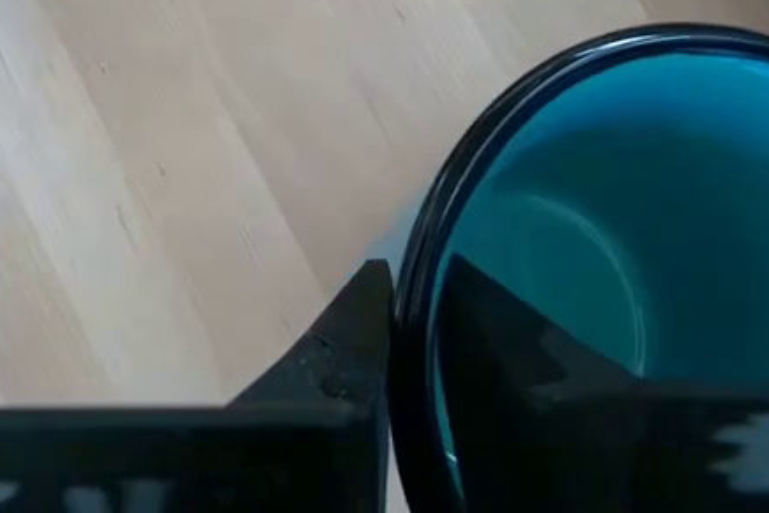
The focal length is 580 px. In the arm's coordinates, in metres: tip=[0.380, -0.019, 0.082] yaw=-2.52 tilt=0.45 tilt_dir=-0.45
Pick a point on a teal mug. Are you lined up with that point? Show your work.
Teal mug: at (674, 188)
Where the gripper would land: (439, 260)
Offset right in the image ≈ 0.060 m
Offset up in the image ≈ 0.021 m
Image right, in the arm's axes = (cos(yaw), sin(yaw)) = (cos(-2.52), sin(-2.52)) = (-0.813, -0.582)
Image up, in the arm's axes = (-sin(yaw), cos(yaw)) = (0.582, -0.813)
Move = offset right × image right + offset up × image up = 0.060 × (-0.813, -0.582) + 0.021 × (0.582, -0.813) = (-0.037, -0.052) m
Target = tip + move = (0.380, -0.019) + (-0.037, -0.052) = (0.343, -0.071) m
Distance to move = √((-0.037)² + (-0.052)²) = 0.064 m
Lined up (within 0.02 m)? 0.064 ≥ 0.02, so no
